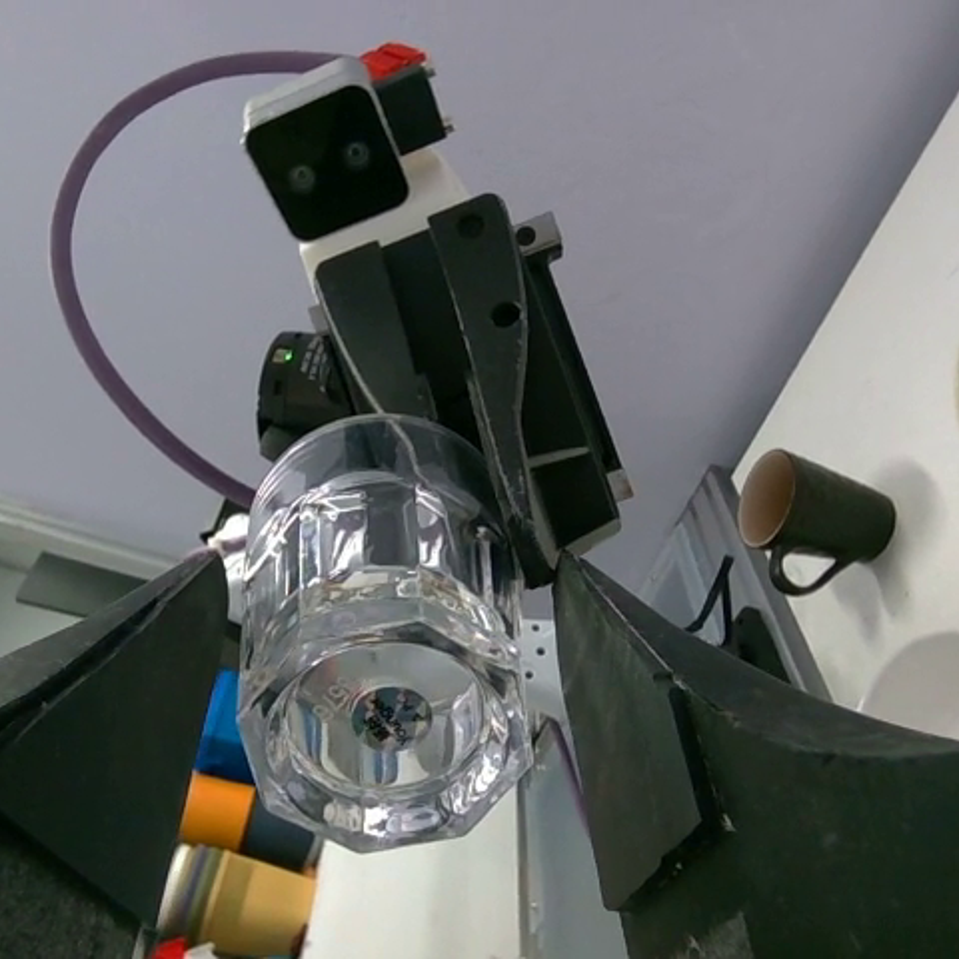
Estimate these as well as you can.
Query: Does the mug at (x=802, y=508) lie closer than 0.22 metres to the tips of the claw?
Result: Nope.
